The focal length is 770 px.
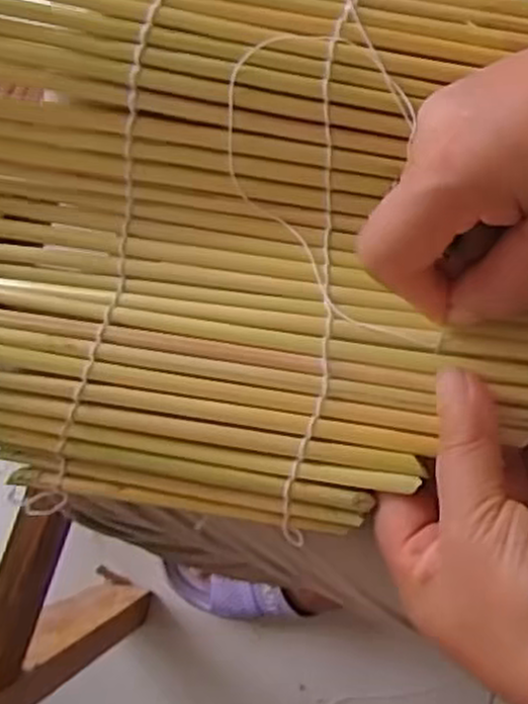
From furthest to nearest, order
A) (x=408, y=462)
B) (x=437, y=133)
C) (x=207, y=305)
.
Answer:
(x=207, y=305) → (x=408, y=462) → (x=437, y=133)

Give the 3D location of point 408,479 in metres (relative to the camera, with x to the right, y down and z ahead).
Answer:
(0.051, 0.044, 0.274)

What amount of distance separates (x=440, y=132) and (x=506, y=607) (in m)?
0.139

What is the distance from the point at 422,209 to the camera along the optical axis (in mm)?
223

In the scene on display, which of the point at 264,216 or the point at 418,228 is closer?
the point at 418,228

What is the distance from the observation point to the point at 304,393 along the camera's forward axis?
0.936 feet

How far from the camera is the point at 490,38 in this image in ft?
0.914

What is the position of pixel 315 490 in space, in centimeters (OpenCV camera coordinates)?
(2.0, 4.8, 28.5)

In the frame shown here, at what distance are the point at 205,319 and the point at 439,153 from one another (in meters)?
0.120

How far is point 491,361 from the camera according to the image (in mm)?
266

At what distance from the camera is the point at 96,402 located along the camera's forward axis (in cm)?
30.3

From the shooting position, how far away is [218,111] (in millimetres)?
297

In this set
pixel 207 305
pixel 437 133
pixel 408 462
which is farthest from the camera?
pixel 207 305

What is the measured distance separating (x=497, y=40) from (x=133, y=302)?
0.175 meters

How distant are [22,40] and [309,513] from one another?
206mm

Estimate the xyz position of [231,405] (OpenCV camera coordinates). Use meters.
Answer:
(-0.010, 0.018, 0.292)

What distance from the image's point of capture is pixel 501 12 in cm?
28.5

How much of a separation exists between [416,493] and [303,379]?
0.186 feet

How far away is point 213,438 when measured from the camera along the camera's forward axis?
0.293m

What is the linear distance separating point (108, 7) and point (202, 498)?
188 millimetres

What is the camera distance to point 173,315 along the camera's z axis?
306 mm

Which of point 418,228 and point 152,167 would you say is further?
point 152,167
